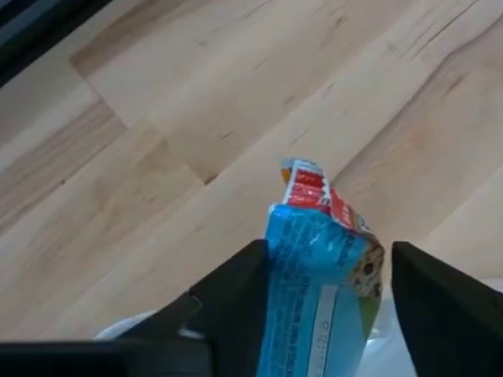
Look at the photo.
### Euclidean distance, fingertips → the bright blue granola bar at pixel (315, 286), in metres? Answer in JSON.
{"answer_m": 0.009}

